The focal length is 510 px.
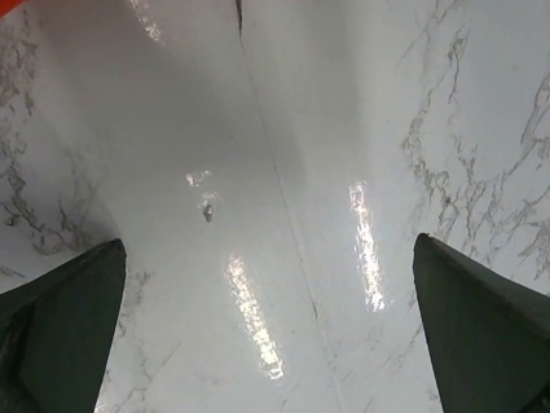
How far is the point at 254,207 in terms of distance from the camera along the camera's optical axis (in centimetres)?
17.2

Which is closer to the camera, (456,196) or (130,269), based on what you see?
(130,269)

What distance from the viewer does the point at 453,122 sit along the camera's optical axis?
206 mm

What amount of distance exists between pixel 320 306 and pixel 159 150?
103mm

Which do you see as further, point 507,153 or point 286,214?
point 507,153

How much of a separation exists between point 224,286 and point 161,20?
0.093m

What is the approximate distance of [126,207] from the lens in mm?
148

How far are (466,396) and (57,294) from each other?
89mm

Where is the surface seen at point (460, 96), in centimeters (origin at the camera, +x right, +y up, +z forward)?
(7.4, 4.4, 20.1)

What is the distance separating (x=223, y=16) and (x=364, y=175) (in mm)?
84

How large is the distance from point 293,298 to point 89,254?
9.5 cm

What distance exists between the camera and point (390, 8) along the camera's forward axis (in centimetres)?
16.5

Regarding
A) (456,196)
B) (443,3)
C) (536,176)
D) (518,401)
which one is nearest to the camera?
(518,401)

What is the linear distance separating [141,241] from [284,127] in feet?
0.189

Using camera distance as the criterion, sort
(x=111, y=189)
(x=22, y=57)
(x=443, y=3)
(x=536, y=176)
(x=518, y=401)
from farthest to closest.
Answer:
(x=536, y=176)
(x=443, y=3)
(x=111, y=189)
(x=22, y=57)
(x=518, y=401)

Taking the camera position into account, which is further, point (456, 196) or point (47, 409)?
point (456, 196)

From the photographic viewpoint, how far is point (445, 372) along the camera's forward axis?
0.403 feet

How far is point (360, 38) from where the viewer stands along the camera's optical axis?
164 mm

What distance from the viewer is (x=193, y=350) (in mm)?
187

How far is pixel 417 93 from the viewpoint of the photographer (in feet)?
0.618

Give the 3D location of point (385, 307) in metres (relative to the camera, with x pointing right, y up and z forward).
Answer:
(0.051, -0.047, 0.237)

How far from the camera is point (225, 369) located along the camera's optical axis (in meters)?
0.200

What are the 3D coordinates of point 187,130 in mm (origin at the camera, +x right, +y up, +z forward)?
(-26, 22, 147)
